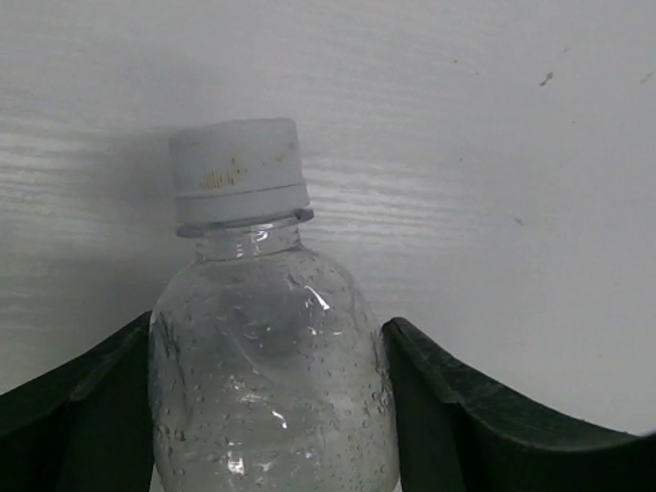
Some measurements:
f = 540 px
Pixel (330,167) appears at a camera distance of 18 cm.
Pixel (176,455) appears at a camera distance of 11 cm.
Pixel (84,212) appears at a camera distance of 15 cm.
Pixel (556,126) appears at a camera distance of 20 cm.
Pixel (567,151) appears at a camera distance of 21 cm.
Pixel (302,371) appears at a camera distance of 11 cm.
